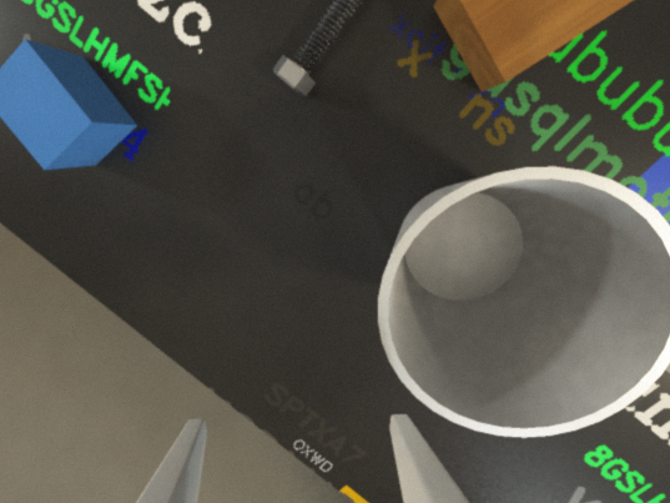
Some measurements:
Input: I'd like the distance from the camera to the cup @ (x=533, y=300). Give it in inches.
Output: Somewhere near 6.9 inches.
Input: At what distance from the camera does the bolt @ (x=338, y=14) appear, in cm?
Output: Depth: 16.3 centimetres.
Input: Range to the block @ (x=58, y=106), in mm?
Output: 155 millimetres.
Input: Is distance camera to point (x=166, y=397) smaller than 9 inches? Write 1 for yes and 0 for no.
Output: 0
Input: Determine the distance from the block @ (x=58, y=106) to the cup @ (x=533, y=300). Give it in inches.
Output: Around 8.1 inches.
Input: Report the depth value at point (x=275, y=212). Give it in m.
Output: Roughly 0.197 metres.
